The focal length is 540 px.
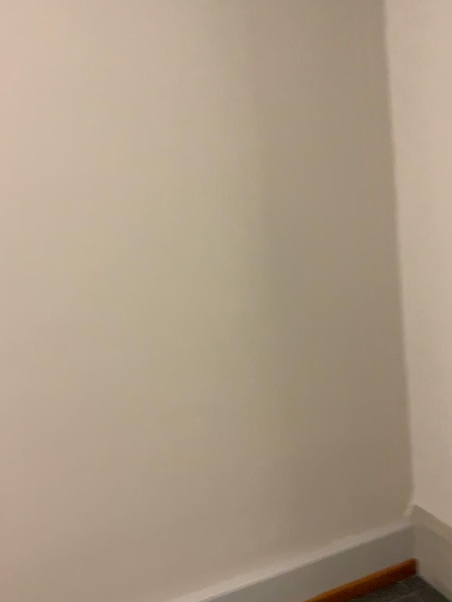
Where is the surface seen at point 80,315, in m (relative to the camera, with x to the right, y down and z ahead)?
(-0.43, 0.04, 1.59)

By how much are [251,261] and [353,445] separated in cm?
79

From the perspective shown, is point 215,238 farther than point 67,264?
Yes

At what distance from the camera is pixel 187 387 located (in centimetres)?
174

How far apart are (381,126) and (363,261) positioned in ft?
1.57

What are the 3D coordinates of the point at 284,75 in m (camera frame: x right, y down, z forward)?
(0.19, -0.73, 1.73)

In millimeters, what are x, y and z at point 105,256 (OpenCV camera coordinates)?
(-357, -131, 1595)

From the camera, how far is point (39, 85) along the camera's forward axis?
4.85ft

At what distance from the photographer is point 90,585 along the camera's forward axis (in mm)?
1692

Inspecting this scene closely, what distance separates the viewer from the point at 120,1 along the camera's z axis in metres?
1.53

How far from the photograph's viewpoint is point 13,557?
1593 millimetres

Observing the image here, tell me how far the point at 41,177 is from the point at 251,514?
1290 millimetres

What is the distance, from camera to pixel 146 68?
1.58m

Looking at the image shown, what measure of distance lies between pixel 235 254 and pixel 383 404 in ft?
2.69

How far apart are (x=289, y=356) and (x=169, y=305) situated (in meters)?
0.46

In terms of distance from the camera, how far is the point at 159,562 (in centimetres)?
177

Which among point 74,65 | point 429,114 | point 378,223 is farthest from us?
point 378,223

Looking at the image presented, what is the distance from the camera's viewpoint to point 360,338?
195cm

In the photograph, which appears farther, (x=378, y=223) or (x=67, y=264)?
(x=378, y=223)

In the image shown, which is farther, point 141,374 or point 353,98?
point 353,98

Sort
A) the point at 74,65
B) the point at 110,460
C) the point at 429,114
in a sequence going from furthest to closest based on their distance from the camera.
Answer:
the point at 429,114
the point at 110,460
the point at 74,65

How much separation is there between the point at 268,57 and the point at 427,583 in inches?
79.1

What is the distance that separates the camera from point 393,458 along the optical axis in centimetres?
207
